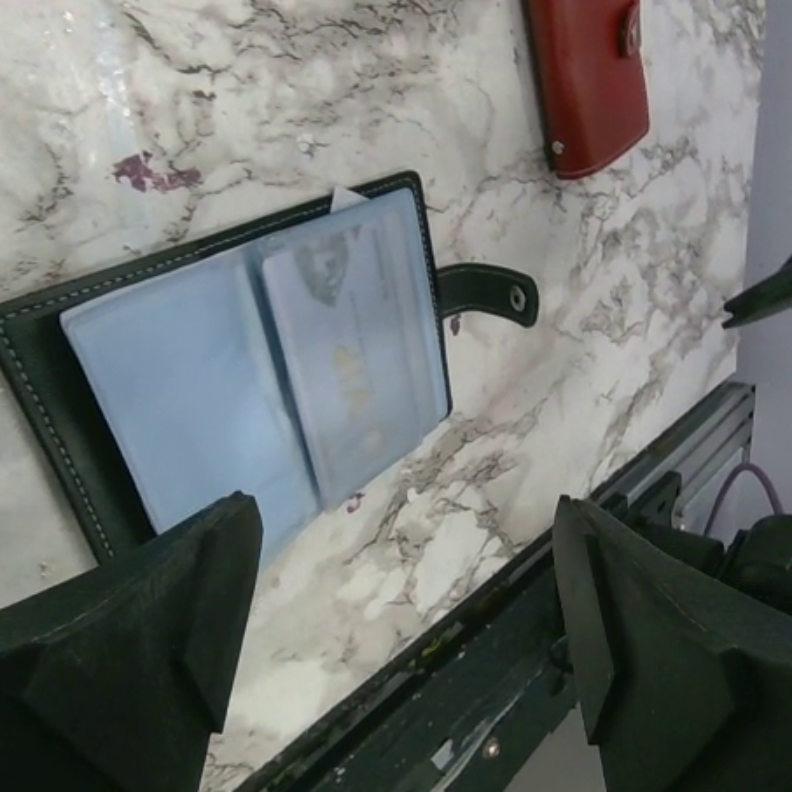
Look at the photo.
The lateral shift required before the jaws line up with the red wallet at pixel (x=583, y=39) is 7 cm to the right.
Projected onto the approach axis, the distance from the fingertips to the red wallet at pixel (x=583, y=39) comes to 24 cm.
